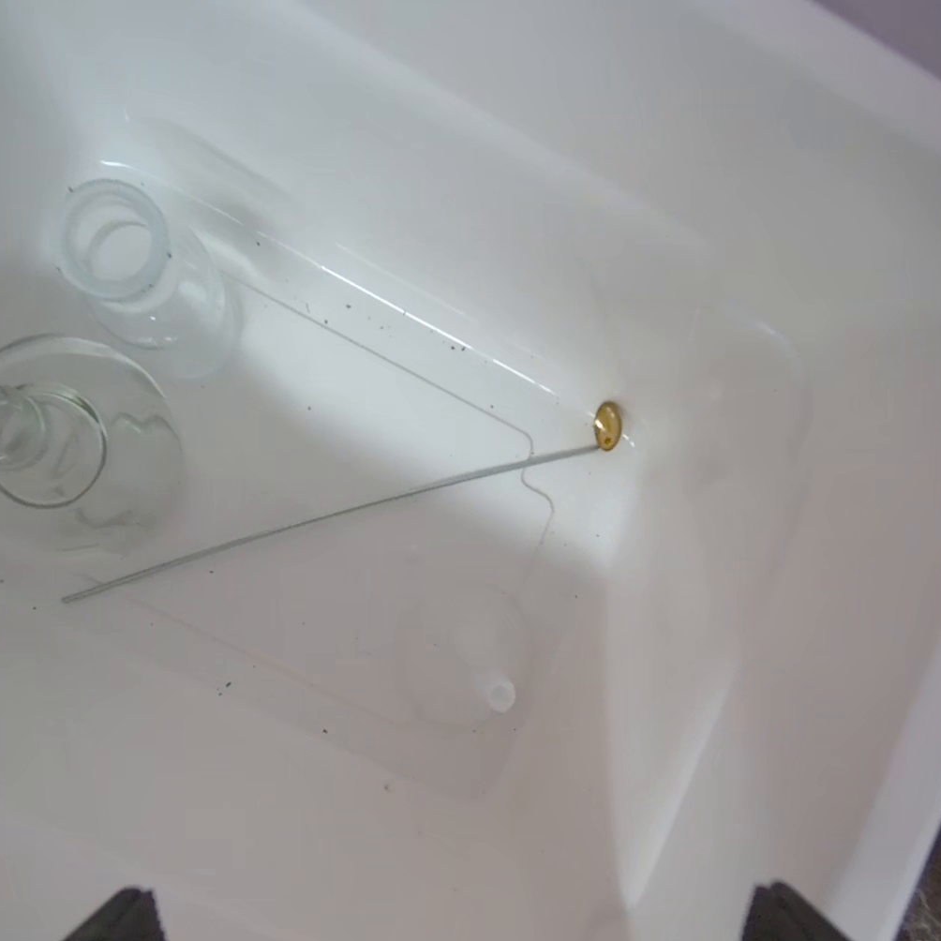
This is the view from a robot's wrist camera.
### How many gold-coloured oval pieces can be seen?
Just one

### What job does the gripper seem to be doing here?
It seems to be handling or collecting glassware from a white tub or sink.

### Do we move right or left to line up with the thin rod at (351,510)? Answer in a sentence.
To center on the thin rod at (351,510), the arm must translate left.

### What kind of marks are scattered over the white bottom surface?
Small dark specks

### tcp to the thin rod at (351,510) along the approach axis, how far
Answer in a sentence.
The remaining forward travel before the fingers are even with the thin rod at (351,510) is 19.8cm.

